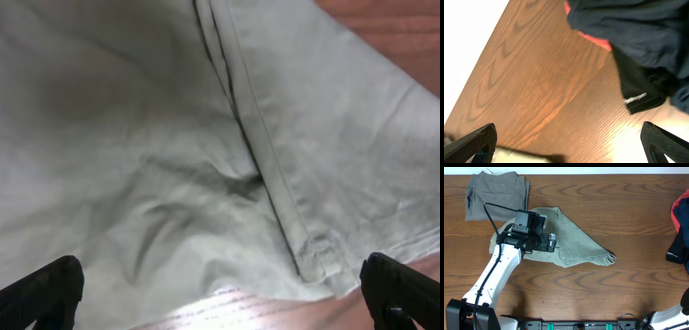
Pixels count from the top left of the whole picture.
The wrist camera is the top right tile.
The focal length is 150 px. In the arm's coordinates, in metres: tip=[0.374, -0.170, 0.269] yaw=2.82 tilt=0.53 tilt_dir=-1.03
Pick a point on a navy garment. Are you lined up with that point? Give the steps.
Navy garment: pixel (641, 27)
Where the gripper would land: (616, 85)
Offset right in the image ≈ 0.047 m
Offset up in the image ≈ 0.117 m
Image right, in the arm's axes = (cos(yaw), sin(yaw)) = (cos(2.82), sin(2.82)) = (-0.949, 0.316)
Image up, in the arm's axes = (-sin(yaw), cos(yaw)) = (-0.316, -0.949)
Move = offset right × image right + offset up × image up = 0.047 × (-0.949, 0.316) + 0.117 × (-0.316, -0.949) = (-0.082, -0.096) m
Target = tip + move = (0.374, -0.170) + (-0.082, -0.096) = (0.292, -0.266) m
Length of the move = √((-0.082)² + (-0.096)²) = 0.126 m
Lined up (within 0.02 m)? 0.126 ≥ 0.02, so no
